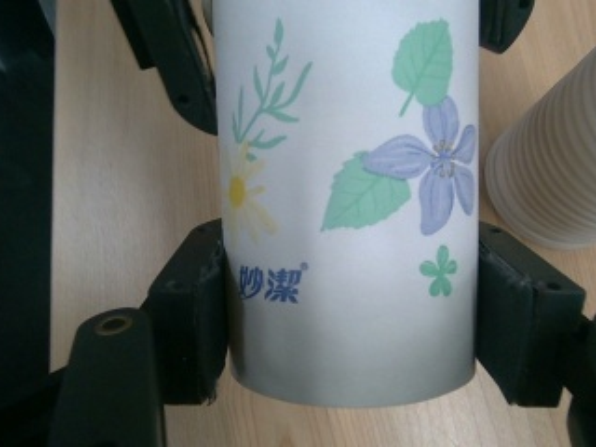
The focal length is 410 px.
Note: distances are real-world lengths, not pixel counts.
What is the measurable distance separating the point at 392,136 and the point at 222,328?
4.9 centimetres

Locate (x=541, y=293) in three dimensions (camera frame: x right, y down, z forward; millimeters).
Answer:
(40, 12, 65)

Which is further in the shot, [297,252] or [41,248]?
[41,248]

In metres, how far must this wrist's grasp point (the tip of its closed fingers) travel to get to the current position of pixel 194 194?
0.116

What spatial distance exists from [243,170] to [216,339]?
3.3 cm

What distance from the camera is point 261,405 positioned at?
0.591ft

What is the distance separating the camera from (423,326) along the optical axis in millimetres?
70

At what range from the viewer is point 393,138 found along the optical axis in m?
0.066

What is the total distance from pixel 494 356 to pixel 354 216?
0.133 feet

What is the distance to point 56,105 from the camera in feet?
0.724

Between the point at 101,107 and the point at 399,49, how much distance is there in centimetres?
20.3

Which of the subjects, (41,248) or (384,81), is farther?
(41,248)

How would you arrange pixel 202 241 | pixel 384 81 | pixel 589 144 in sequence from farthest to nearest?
pixel 589 144, pixel 202 241, pixel 384 81

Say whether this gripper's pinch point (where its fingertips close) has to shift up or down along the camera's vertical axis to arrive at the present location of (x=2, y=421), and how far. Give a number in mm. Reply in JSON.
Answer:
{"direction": "down", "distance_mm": 22}

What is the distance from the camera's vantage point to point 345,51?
0.204 feet

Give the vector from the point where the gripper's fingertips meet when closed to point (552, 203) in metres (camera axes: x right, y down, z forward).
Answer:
(0.095, -0.017, 0.054)

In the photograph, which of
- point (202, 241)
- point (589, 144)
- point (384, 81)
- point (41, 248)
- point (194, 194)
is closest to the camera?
point (384, 81)

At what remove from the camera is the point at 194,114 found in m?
0.104

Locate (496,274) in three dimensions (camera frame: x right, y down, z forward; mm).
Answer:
(38, 10, 76)

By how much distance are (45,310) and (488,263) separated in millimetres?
225

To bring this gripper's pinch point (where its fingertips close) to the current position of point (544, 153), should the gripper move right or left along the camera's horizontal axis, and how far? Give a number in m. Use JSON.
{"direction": "right", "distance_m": 0.089}

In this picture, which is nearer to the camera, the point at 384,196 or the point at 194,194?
the point at 384,196

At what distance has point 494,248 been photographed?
0.267 feet

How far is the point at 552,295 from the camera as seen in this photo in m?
0.065

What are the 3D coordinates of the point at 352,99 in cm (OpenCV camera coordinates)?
(0.9, -2.0, 6.4)

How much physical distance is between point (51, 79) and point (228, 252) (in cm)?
33.0

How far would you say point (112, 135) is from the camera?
0.216 m
